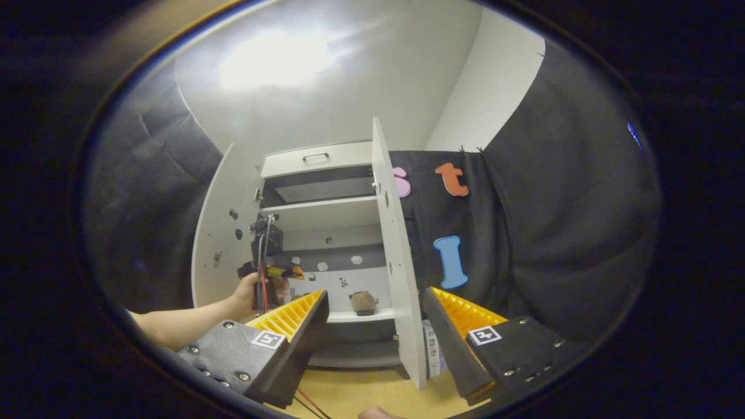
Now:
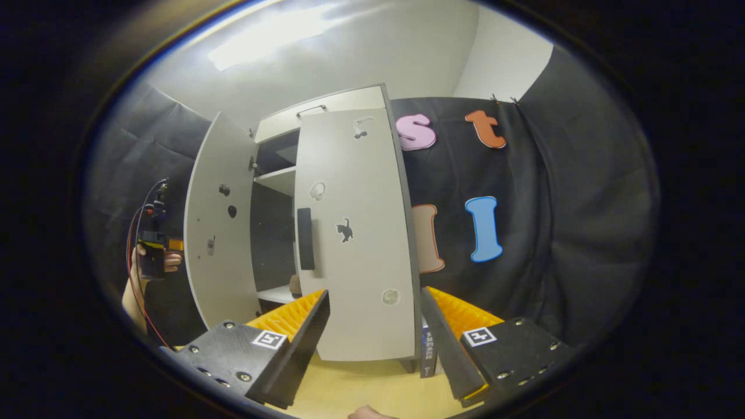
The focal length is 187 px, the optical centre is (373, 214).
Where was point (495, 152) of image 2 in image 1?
[458, 199]
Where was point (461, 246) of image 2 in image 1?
[432, 277]
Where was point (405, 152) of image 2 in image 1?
hidden
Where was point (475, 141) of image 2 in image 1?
[443, 191]
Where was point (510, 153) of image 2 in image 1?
[472, 199]
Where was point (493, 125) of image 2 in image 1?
[459, 176]
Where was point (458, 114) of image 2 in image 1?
[430, 167]
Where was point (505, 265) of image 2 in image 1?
[471, 291]
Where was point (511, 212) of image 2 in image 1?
[473, 248]
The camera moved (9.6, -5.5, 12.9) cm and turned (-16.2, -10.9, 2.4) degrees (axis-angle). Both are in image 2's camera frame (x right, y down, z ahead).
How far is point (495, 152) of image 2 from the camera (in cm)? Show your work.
In image 1: (458, 199)
Lens distortion: too large to triangulate
Depth ≈ 74.8 cm
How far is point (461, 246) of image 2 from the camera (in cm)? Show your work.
In image 1: (432, 277)
Lens distortion: too large to triangulate
Depth ≈ 73.7 cm
